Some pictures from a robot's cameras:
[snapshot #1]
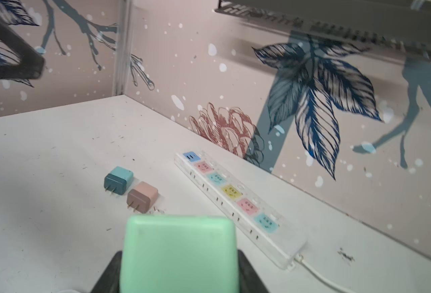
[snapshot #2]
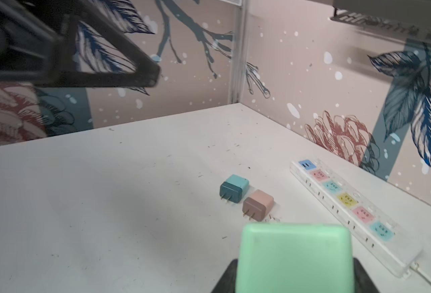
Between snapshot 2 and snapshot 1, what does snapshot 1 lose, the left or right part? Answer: left
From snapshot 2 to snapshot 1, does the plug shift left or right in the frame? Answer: left
